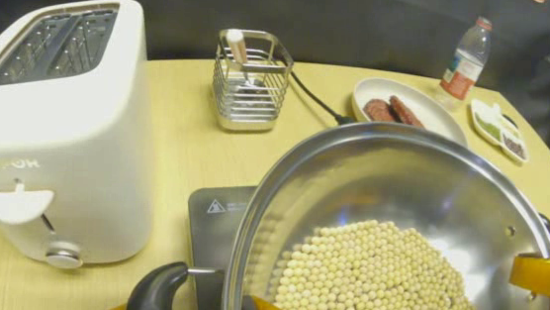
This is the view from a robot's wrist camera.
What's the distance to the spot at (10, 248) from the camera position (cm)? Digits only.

20.5

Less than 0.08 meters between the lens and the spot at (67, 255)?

No.

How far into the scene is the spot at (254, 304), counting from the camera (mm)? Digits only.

131

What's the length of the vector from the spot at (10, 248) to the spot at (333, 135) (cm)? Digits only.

30.5

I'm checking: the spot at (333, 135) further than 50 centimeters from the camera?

No.

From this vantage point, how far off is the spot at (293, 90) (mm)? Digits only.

489

